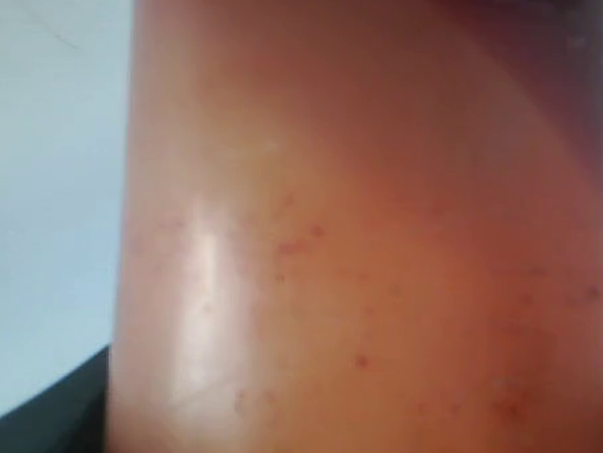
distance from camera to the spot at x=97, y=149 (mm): 336
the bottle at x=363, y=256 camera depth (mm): 69
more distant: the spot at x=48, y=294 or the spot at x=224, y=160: spot at x=48, y=294
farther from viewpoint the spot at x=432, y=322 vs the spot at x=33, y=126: spot at x=33, y=126
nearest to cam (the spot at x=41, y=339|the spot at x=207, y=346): spot at x=207, y=346
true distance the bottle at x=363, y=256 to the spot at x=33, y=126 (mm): 292
